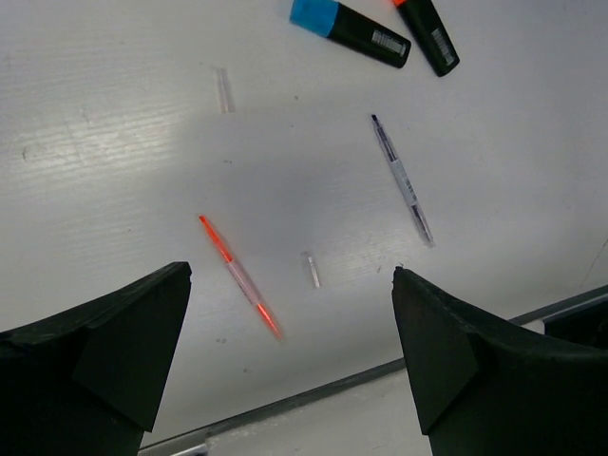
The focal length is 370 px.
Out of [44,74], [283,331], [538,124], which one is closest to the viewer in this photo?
[44,74]

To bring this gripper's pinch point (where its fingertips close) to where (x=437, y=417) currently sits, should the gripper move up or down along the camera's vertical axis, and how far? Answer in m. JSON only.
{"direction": "down", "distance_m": 0.032}

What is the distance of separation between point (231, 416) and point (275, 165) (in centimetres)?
24.4

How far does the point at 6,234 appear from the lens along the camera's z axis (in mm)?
271

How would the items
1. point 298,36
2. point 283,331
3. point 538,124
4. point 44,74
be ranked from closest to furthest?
point 44,74, point 298,36, point 283,331, point 538,124

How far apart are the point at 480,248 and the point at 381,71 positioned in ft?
0.70

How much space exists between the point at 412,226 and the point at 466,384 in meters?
0.30

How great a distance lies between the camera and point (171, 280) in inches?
5.11

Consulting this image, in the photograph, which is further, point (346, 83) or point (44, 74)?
point (346, 83)

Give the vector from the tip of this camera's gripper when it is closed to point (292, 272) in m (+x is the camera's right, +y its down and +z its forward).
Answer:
(-0.005, 0.021, 0.194)

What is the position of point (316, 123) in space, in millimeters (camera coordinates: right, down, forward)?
(11, -92, 318)

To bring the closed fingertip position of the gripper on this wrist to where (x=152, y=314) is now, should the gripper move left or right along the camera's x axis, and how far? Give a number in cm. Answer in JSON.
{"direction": "left", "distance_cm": 4.1}

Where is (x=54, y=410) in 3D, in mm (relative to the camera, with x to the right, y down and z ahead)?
(-48, 34, 71)

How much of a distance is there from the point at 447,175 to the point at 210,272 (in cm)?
24.4

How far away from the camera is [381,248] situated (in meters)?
0.36

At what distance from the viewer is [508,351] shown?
65 millimetres

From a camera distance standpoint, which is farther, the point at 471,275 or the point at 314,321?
the point at 471,275

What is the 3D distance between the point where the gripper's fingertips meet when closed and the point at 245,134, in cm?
18.6

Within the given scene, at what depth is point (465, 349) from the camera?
3.18 inches

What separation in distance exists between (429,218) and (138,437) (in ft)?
1.07

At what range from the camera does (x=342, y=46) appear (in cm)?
30.9

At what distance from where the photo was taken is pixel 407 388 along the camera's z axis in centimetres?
40.8

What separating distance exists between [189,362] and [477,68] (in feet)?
1.25

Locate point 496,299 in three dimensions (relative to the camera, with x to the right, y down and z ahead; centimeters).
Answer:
(22.0, 7.8, 42.3)

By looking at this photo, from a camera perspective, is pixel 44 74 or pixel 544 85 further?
pixel 544 85

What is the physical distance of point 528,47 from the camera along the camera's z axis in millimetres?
360

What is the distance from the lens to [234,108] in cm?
29.7
